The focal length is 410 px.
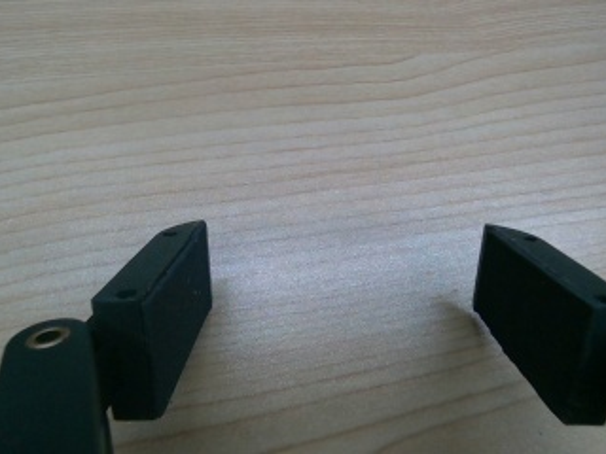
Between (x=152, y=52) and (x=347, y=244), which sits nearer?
(x=347, y=244)

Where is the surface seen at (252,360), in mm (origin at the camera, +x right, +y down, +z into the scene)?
(-13, 34, 105)

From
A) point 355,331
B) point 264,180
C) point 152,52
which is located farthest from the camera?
point 152,52

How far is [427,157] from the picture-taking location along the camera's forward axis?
13.9cm

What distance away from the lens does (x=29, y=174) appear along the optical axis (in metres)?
0.129

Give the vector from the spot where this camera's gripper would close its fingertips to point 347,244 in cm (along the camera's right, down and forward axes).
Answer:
(0.3, -0.2, 0.9)

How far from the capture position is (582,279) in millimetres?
69

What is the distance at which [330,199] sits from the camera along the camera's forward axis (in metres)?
0.130

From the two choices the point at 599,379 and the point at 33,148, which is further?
the point at 33,148

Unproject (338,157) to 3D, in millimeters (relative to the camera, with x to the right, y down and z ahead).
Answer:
(12, -23, 138)

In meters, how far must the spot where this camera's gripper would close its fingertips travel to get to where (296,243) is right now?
0.015

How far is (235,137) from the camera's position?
0.459 feet

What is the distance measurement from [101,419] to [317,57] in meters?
0.145

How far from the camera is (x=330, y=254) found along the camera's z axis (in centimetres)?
12.1

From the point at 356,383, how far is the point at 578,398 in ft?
0.164

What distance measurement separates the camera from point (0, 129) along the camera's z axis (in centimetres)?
13.7

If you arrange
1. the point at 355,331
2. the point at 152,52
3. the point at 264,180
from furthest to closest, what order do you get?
the point at 152,52
the point at 264,180
the point at 355,331

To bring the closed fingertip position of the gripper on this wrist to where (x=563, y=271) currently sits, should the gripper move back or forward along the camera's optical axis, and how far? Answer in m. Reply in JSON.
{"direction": "back", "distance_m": 0.042}

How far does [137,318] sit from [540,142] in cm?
14.4

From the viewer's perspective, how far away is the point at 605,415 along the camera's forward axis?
0.067 m

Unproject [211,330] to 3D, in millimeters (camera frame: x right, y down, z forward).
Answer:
(-24, 27, 109)

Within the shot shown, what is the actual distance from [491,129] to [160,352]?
0.133m

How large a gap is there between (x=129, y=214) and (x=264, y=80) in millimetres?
70

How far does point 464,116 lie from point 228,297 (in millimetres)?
106

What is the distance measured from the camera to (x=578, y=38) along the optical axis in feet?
0.564

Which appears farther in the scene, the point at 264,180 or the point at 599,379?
the point at 264,180

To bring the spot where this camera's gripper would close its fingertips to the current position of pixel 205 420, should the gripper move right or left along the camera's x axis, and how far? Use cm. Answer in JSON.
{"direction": "left", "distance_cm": 3.4}
